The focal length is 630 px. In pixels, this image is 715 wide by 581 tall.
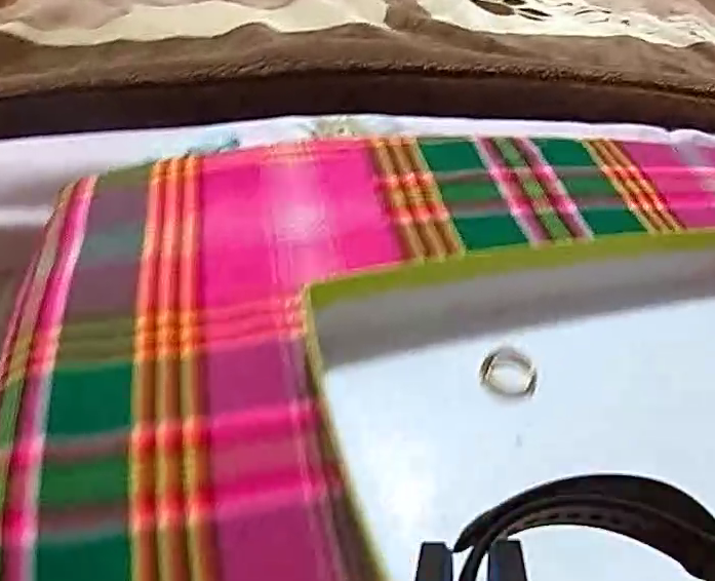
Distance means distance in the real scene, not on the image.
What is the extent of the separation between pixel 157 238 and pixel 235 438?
0.131m

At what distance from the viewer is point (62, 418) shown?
0.226m

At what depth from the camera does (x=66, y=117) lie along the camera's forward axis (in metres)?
0.478

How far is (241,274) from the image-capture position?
0.290 meters

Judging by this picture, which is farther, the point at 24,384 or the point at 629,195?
the point at 629,195

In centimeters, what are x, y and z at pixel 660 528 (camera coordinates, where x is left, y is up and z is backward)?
(-6.3, -4.9, -11.4)

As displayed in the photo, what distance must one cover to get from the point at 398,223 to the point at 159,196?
133mm

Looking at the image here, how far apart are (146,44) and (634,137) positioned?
0.512m

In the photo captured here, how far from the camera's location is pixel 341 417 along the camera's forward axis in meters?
0.230

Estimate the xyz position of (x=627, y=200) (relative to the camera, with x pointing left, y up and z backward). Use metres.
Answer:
(-0.158, 0.058, -0.350)

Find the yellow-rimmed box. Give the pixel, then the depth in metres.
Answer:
(363,473), 0.212 metres

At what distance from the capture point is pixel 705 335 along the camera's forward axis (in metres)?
0.265

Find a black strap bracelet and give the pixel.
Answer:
(640, 514)

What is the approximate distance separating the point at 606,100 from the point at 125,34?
52.4cm

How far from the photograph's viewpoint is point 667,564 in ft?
0.595

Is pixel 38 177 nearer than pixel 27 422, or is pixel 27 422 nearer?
pixel 27 422

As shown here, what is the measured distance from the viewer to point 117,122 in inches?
19.07

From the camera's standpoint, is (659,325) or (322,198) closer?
(659,325)

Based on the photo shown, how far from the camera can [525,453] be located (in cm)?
21.7
